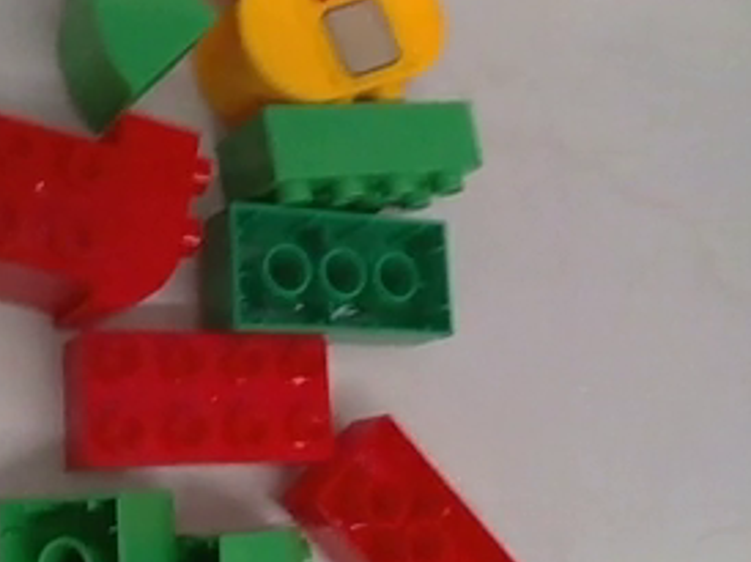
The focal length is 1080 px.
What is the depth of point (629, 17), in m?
0.37
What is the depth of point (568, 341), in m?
0.33
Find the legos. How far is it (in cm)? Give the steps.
Pixel: (267, 341)
Edges: (64, 400), (330, 400)
Size in the image = 330 - 64 = 266 px
Real size ≈ 6.6 cm
Distance = focal length × real size / size in the image = 1080 × 6.6 / 266 = 26.8 cm
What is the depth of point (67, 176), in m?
0.23
